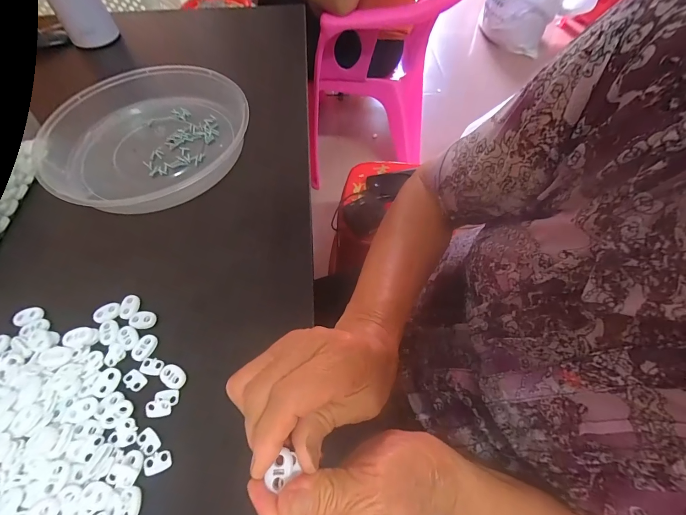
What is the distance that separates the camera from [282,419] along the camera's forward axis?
6.60 inches

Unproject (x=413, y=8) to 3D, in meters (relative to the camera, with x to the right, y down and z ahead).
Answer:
(0.177, -0.623, 0.815)

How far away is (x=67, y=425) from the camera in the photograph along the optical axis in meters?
0.24

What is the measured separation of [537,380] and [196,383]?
26.3 centimetres

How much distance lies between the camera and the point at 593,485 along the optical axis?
8.05 inches

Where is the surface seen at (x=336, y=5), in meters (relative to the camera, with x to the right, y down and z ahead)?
(-0.018, -0.686, 0.889)

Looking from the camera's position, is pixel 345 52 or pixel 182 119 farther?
pixel 345 52

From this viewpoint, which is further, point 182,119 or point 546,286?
point 182,119

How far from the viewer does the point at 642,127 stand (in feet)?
0.53

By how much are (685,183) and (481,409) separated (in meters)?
0.22

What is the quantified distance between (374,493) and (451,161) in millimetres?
256

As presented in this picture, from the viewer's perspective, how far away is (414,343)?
370mm

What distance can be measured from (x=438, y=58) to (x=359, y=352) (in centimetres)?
205.5

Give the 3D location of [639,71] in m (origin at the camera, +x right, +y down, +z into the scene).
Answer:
(0.141, -0.089, 0.155)

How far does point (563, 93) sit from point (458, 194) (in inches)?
4.08

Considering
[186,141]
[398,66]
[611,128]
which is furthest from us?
[398,66]

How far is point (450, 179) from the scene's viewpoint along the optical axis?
0.948 ft

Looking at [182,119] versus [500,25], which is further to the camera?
[500,25]

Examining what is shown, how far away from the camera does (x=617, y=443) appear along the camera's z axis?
0.19m

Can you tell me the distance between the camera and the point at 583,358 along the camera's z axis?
0.668 ft

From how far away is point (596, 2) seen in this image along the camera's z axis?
182.0 cm

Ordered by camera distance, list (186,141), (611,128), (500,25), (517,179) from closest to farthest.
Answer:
(611,128) < (517,179) < (186,141) < (500,25)

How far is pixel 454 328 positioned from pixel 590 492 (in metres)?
0.14
